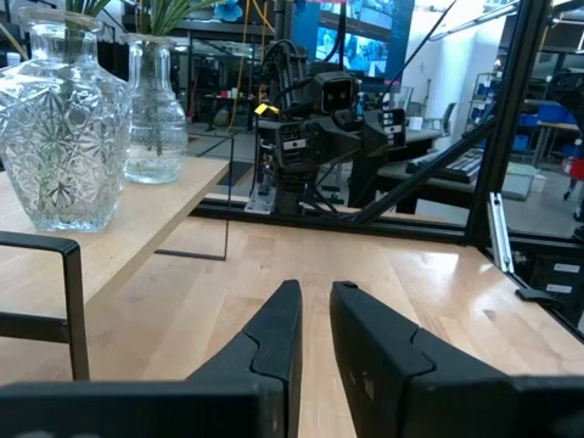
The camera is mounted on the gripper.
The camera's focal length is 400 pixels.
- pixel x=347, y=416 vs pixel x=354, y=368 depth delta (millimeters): 246
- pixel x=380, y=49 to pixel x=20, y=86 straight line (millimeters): 1579
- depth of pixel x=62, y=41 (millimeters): 209
